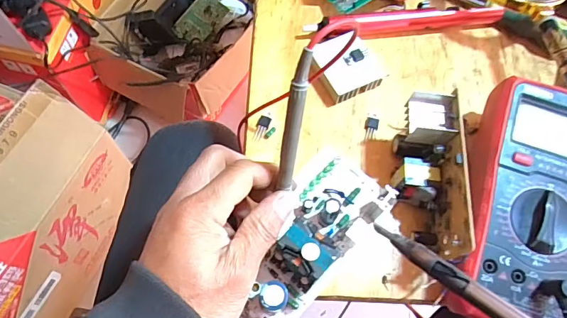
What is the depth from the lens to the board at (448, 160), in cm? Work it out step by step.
Opposite edges: (425, 92), (441, 256)
Actual size across the line of sight ≈ 12.0 cm
Size in the image = sqrt((441 - 425)^2 + (256 - 92)^2) = 165 px
Focal length ≈ 420 px
Depth = focal length * actual size / size in the image = 420 * 12.0 / 165 = 30.5 cm
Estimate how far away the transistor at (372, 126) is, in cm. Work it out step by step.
Opposite edges: (373, 113), (368, 139)
Actual size across the line of sight ≈ 2.2 cm
Size in the image = sqrt((373 - 368)^2 + (139 - 113)^2) = 26 px
Depth = focal length * actual size / size in the image = 420 * 2.2 / 26 = 35.5 cm
